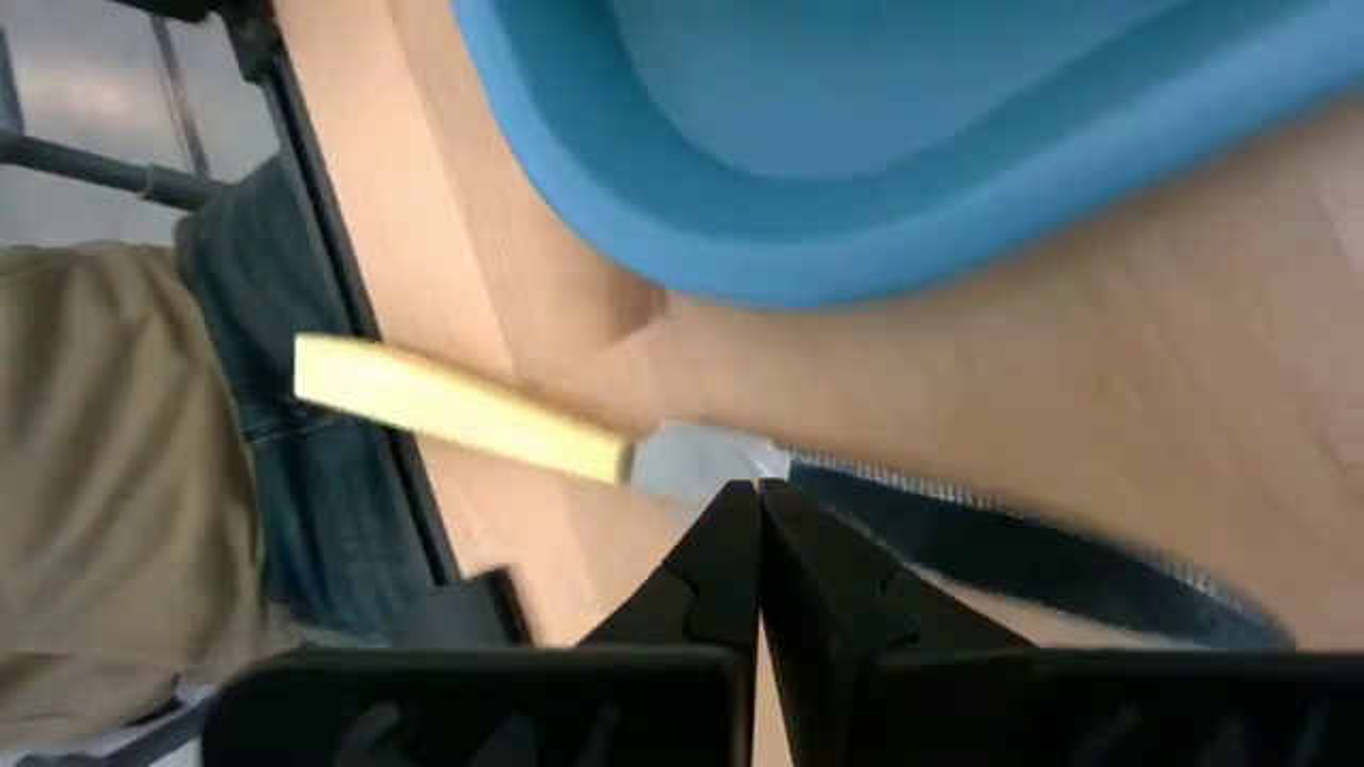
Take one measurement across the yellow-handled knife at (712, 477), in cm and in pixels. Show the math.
Actual size ≈ 21.5 cm
Opposite edges: (294, 375), (1267, 612)
Apparent size = √((1267 − 294)² + (612 − 375)²) = 1001 px
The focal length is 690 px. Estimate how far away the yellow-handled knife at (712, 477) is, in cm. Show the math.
Distance = focal length × actual size / apparent size = 690 × 21.5 / 1001 = 14.8 cm
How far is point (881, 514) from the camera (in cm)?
12.3
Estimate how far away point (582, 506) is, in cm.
16.4
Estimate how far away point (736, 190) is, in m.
0.13
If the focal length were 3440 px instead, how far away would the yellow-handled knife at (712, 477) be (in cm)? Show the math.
Distance = focal length × actual size / apparent size = 3440 × 21.5 / 1001 = 73.9 cm
